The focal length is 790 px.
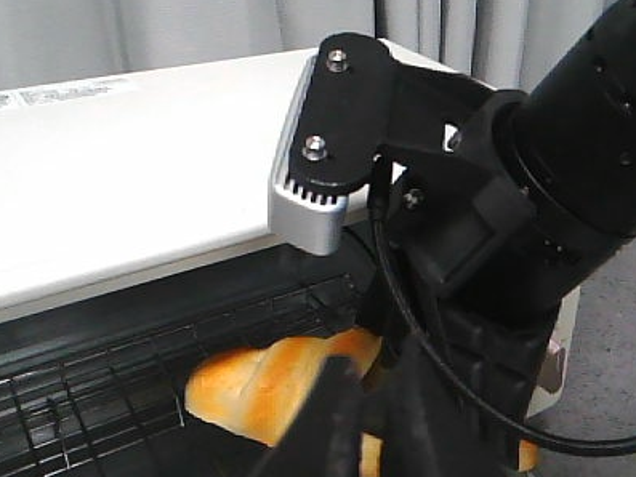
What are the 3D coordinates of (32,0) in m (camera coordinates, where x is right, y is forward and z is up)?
(-0.193, 0.547, 0.162)

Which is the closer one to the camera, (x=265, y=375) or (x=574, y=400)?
(x=265, y=375)

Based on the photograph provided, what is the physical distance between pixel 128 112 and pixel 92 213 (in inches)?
4.21

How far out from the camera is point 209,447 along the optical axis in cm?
44.2

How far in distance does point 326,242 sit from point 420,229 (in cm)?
3.0

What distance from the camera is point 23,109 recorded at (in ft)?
1.330

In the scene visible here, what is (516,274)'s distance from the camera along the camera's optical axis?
0.238 metres

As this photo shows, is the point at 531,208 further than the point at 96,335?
No

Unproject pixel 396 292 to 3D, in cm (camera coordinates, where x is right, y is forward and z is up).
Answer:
(2.4, 24.0, -1.6)

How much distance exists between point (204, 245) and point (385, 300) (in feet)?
0.266

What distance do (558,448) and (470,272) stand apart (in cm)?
5.7

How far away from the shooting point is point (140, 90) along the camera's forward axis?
1.422ft

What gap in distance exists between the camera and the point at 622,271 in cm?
63.6

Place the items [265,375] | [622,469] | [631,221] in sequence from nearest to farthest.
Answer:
[631,221] < [265,375] < [622,469]

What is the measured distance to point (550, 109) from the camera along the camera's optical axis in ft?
0.712

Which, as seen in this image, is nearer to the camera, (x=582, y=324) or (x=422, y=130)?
(x=422, y=130)

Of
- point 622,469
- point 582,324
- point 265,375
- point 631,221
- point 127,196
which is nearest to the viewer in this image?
point 631,221

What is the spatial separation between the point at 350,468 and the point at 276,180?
0.503 ft

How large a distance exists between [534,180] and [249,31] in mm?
444

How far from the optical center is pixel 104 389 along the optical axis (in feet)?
1.545

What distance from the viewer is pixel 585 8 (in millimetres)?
828

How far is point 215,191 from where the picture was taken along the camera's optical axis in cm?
32.8

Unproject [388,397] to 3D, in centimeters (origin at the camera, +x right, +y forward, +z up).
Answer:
(0.9, 10.2, -2.0)
